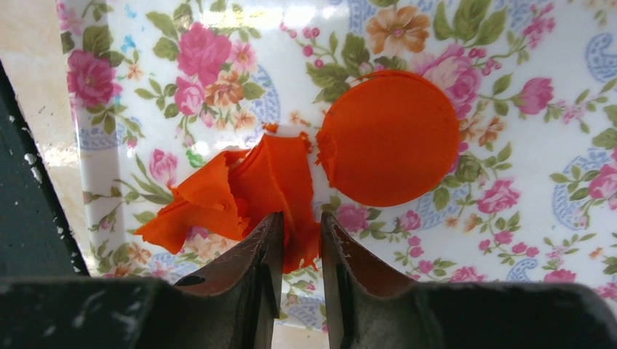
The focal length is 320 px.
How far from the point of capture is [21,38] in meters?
0.148

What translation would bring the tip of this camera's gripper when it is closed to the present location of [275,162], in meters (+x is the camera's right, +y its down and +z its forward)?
(-0.012, -0.027, -0.001)

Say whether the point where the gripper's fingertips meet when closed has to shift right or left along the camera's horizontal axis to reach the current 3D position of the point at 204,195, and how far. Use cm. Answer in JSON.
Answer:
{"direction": "left", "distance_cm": 4.8}

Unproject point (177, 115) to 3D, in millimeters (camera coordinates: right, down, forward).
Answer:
(-64, -30, 153)

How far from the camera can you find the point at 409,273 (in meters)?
0.179

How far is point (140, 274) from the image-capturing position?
0.633 ft

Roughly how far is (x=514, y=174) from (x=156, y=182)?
182 millimetres

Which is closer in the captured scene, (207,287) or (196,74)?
(207,287)

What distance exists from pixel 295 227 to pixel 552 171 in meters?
0.126

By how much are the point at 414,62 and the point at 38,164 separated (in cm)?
20.5

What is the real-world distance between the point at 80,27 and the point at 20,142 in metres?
0.083

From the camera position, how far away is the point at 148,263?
192 mm

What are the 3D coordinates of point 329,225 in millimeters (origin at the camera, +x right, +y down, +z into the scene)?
(8, 19, 124)

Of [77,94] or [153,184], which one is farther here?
[153,184]

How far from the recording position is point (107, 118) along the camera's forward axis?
0.504 feet

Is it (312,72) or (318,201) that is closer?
(312,72)

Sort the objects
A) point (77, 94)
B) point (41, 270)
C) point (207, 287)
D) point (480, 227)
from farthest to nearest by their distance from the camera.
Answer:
point (41, 270) > point (480, 227) > point (77, 94) > point (207, 287)

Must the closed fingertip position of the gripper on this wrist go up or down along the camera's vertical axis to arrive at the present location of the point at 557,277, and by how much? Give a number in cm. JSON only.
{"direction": "down", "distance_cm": 3.5}

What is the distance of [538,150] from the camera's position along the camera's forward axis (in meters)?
0.145

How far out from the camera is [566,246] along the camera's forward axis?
16.4 cm

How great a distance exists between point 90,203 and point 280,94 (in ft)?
0.375

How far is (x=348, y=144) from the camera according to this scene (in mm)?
148

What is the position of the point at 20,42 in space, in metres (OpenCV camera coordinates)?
(-0.138, -0.064, 0.149)

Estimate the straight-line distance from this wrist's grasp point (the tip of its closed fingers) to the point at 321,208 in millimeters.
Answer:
21

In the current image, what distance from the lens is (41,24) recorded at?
5.69 inches

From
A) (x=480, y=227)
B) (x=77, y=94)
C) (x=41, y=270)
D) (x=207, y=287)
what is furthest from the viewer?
(x=41, y=270)

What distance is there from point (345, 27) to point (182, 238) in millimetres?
134
